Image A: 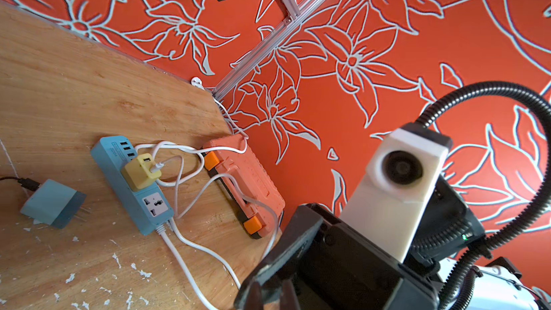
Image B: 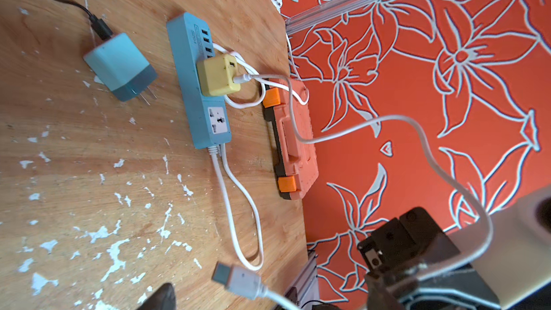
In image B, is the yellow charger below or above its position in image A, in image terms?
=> above
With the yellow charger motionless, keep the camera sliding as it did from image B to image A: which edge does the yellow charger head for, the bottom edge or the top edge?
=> the bottom edge
